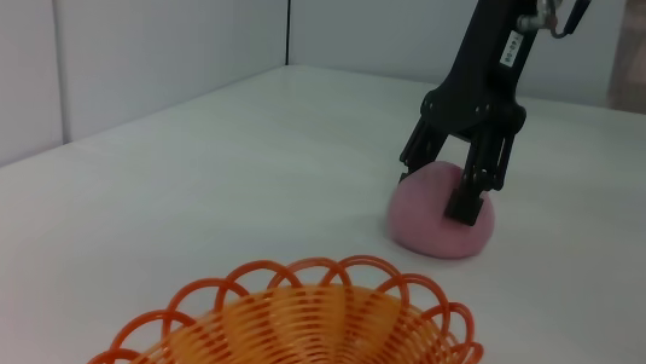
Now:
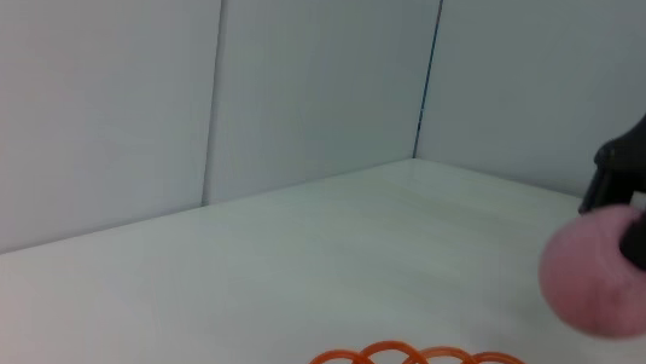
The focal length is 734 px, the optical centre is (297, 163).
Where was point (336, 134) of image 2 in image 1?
[200, 51]
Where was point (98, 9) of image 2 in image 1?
out of view
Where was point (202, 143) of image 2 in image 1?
[51, 77]
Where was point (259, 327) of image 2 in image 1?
[130, 263]
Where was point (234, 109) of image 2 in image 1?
[82, 36]
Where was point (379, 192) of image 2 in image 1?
[252, 105]
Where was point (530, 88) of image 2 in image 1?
out of view
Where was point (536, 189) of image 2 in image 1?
[405, 82]
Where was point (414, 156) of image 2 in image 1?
[287, 63]
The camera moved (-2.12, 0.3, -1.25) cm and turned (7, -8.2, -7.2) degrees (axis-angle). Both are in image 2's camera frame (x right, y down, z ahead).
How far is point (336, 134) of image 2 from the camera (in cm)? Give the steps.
In image 1: (200, 51)
Lens distortion: small
With the camera's turn undone = (200, 51) rotated by (-7, 8.2, 7.2) degrees = (315, 137)
Shift in x = 315 − 336 = -21 px
Pixels from centre = 315 − 297 = 18 px
Depth = (focal length × move right − pixels from centre × move ahead) / shift = (734 × (-2.12) − 18 × (-1.25)) / (-21) = (-1556.08 − (-22.5)) / (-21) = -1533.58 / (-21) = 73.0 cm
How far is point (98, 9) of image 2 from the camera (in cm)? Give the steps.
In image 1: out of view, so can't triangulate
Depth ≈ 48.6 cm
